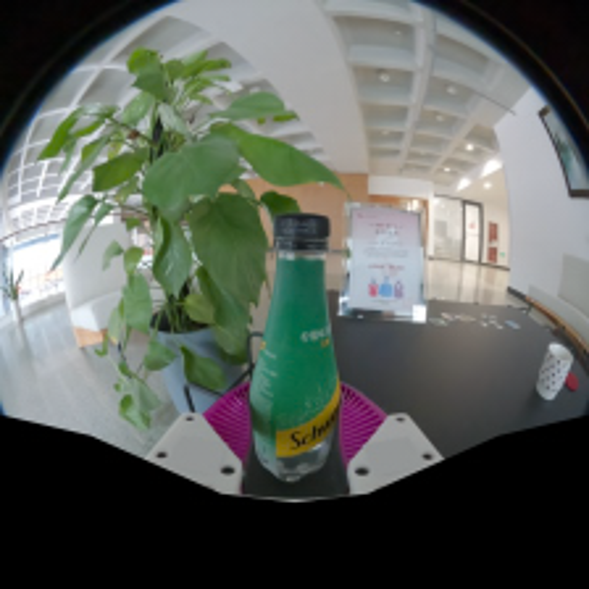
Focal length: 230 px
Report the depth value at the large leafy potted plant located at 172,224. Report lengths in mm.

approximately 406 millimeters

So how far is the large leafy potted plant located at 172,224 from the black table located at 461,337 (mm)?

approximately 707 millimeters

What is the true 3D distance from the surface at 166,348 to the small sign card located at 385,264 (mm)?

approximately 607 millimeters

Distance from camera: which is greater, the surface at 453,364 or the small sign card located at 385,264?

the small sign card located at 385,264

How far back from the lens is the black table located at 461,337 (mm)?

approximately 449 millimeters

